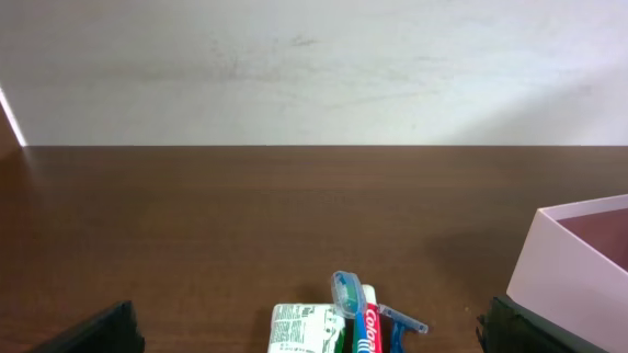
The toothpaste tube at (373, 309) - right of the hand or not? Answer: Yes.
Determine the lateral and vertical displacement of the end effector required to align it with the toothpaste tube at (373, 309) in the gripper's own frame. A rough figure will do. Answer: Right by 5 cm, then down by 14 cm.
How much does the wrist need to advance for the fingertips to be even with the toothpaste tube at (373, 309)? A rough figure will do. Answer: Approx. 14 cm.
